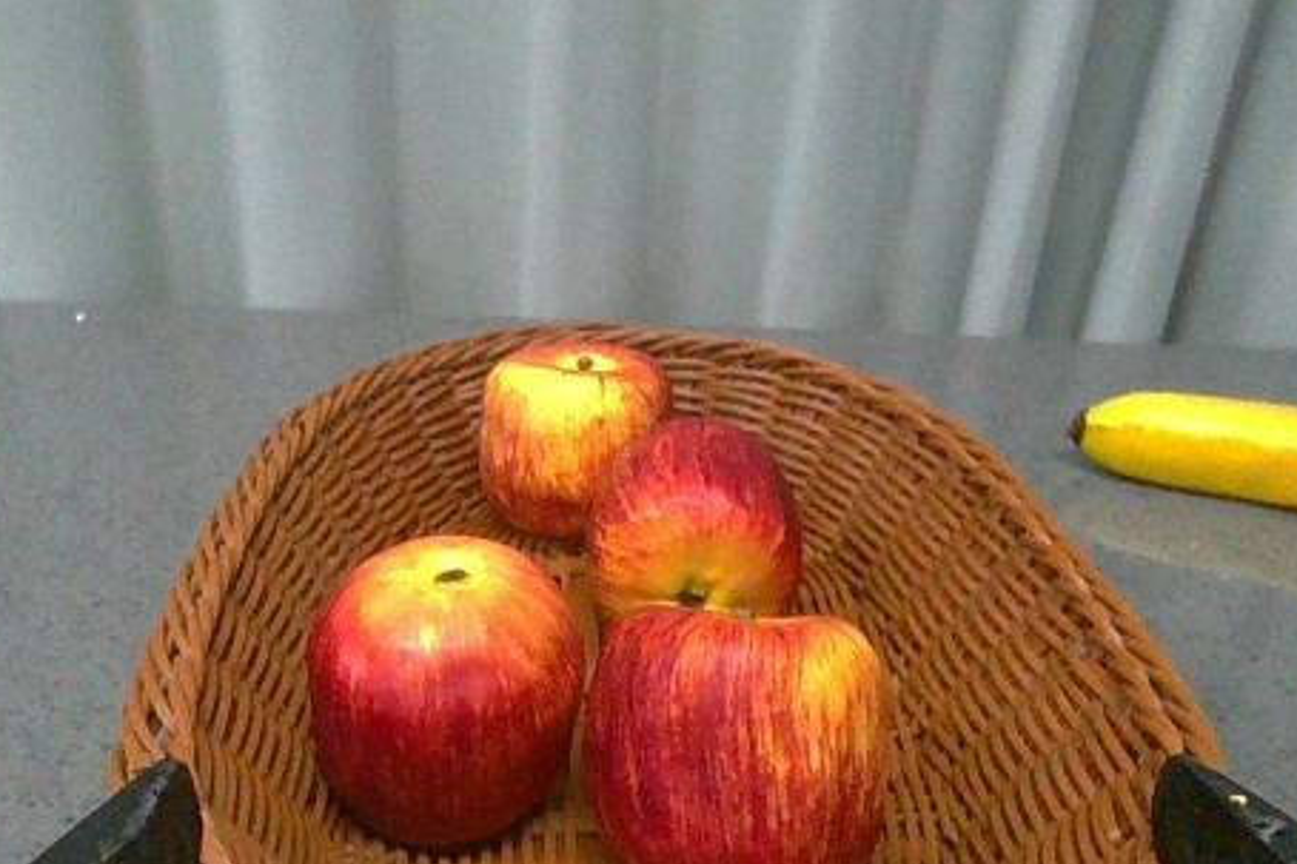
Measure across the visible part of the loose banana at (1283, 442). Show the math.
Real size ≈ 4.2 cm
Endpoints: (1268, 501), (1294, 405)
Size in pixels = √((1294 − 1268)² + (501 − 405)²) = 99 px
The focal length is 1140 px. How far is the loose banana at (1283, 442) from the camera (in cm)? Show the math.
Depth = focal length × real size ÷ size in pixels = 1140 × 4.2 ÷ 99 = 48.4 cm
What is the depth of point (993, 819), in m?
0.28
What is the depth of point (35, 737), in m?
0.33
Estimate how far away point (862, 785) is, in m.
0.24
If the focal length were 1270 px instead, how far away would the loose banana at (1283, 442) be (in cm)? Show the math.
Depth = focal length × real size ÷ size in pixels = 1270 × 4.2 ÷ 99 = 53.9 cm
